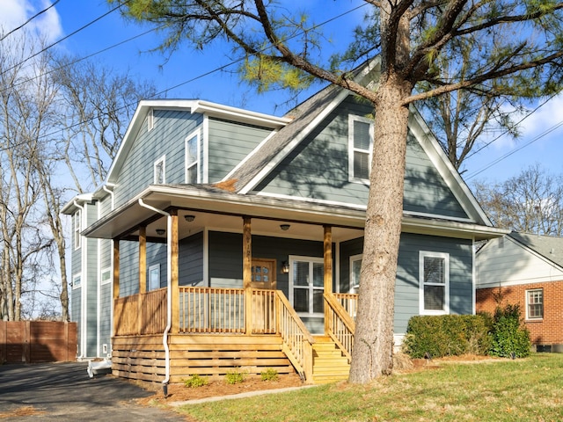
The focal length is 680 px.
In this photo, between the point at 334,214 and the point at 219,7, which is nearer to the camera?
the point at 219,7

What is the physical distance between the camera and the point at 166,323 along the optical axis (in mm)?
12969

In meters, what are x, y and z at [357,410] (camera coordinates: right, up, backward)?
(1.02, -2.66, -9.03)

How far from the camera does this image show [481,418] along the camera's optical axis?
8070mm

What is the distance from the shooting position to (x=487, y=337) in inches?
639

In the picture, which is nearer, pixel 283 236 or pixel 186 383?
pixel 186 383

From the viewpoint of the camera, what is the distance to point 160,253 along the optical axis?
1830cm

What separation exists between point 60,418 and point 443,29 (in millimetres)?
8668

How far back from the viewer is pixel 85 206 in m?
24.2

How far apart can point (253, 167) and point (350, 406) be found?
7.30 meters

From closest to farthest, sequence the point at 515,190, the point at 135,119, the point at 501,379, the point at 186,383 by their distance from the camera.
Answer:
the point at 501,379 → the point at 186,383 → the point at 135,119 → the point at 515,190

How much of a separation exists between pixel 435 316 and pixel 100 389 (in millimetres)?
7992

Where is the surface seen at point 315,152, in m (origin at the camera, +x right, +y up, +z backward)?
(0.81, 1.39, -16.11)

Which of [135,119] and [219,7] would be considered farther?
[135,119]

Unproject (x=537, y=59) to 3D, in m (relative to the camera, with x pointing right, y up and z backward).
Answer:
(4.39, 2.60, -11.58)

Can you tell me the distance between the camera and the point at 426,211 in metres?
17.6

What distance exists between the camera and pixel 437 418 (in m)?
8.20

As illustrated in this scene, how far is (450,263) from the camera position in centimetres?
1794

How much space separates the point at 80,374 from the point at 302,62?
1006cm

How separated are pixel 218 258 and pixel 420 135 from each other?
21.0 feet

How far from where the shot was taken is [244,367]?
13375 mm

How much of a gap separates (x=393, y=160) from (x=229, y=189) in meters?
4.09

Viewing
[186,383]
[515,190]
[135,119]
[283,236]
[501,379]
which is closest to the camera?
[501,379]
